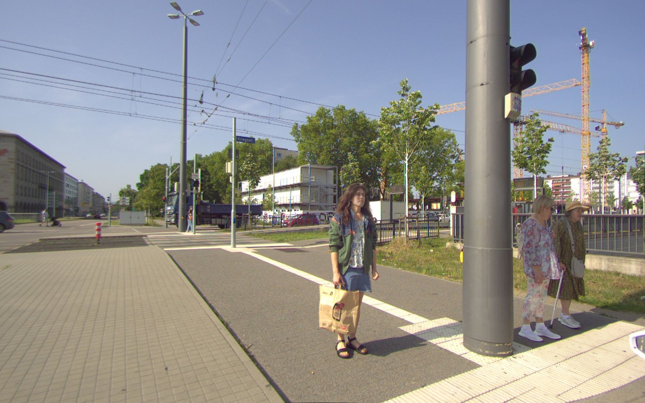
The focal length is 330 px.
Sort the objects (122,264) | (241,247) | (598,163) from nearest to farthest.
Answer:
(122,264)
(241,247)
(598,163)

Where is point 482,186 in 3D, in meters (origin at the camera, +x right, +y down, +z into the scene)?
(1.62, -0.17, 3.39)

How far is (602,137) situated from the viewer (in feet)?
76.4

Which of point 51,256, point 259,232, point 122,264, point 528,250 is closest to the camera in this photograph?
point 528,250

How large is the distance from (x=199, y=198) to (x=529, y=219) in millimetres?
29042

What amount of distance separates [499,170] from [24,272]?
826cm

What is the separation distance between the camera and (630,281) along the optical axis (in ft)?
22.4

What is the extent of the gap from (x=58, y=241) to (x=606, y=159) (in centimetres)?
3240

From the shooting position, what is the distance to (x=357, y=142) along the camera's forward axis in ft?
218

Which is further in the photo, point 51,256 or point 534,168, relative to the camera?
point 534,168

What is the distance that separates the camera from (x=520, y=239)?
388 centimetres

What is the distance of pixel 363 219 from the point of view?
340 centimetres

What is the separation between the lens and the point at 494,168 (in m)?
3.38

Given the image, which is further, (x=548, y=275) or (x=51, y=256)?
(x=51, y=256)

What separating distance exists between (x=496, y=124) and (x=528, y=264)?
1609 millimetres

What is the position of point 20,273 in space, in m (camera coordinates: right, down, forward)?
(-5.79, 1.26, 6.28)

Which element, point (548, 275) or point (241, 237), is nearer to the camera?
point (548, 275)

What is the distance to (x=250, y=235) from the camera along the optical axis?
61.0 feet

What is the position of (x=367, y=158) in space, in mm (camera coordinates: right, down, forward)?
(7765, -7983, 60527)

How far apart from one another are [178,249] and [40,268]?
430cm

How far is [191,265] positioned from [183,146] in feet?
55.2

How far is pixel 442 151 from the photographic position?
63.7 metres

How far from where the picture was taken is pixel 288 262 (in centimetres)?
883
